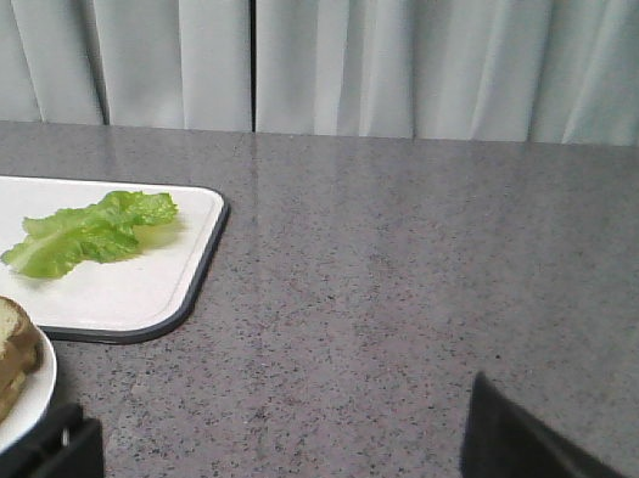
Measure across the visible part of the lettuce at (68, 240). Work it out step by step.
True size ≈ 14.8 cm
Edge pixels: (2, 261), (175, 207)
Size in the image = √((175 - 2)² + (261 - 207)²) = 181 px
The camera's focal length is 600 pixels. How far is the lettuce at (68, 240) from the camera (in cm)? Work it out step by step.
Depth = focal length × true size / size in the image = 600 × 14.8 / 181 = 49.1 cm
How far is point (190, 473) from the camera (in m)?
0.33
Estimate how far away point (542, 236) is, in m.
0.54
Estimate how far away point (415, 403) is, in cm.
37.0
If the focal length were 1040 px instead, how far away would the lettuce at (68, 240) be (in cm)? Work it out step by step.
Depth = focal length × true size / size in the image = 1040 × 14.8 / 181 = 85.0 cm
